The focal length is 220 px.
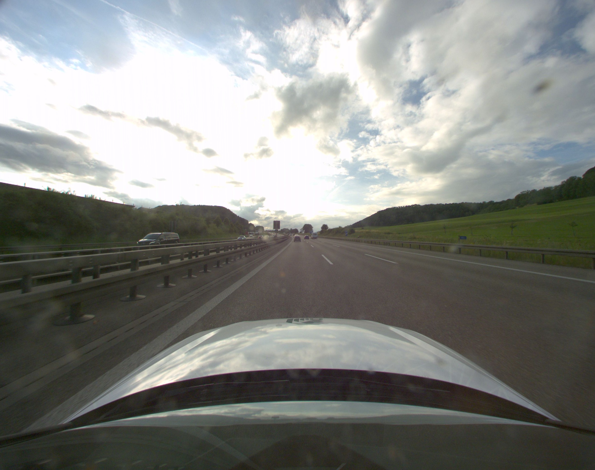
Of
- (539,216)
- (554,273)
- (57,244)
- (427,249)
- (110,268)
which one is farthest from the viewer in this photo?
(539,216)

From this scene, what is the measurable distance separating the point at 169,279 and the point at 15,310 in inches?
186

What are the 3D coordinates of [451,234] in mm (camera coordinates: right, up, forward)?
(38940, -220, 57732)

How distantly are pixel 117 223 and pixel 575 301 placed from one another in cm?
4246

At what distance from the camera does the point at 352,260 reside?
1313 cm

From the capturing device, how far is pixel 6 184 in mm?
26266

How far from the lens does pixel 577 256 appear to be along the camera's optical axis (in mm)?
11337

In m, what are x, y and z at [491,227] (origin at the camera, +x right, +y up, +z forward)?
(56.29, 1.76, 65.99)

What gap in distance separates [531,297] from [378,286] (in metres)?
3.38

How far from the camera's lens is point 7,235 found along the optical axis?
2057 centimetres

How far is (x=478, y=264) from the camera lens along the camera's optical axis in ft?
35.3

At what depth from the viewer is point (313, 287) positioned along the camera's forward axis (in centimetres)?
642

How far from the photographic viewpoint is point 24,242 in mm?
20991

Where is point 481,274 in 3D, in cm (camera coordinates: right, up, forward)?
(650, -146, 802)

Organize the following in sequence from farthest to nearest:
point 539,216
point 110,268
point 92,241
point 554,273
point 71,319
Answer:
point 539,216 → point 92,241 → point 554,273 → point 110,268 → point 71,319

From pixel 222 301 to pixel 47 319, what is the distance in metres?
2.89

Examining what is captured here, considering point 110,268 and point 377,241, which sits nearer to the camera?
point 110,268

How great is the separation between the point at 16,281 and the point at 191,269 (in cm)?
416

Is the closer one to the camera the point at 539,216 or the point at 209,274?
the point at 209,274

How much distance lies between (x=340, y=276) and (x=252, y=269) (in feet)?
13.7

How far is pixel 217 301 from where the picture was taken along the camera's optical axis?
5.12 m

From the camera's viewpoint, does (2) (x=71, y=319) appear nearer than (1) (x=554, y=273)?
Yes

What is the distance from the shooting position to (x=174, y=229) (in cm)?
4286
